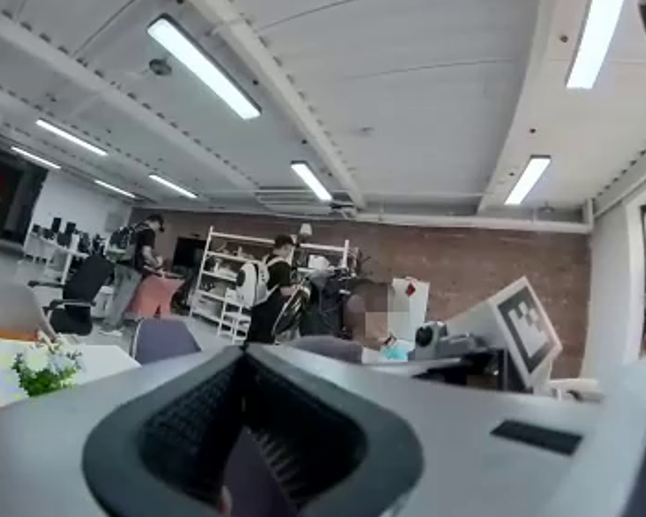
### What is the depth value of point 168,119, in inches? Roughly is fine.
119 in

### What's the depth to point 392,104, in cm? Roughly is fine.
252 cm

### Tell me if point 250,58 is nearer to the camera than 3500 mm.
yes

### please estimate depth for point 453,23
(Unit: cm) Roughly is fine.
154 cm

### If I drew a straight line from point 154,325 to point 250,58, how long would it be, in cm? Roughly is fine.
200 cm

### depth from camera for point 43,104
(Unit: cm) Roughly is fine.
248 cm

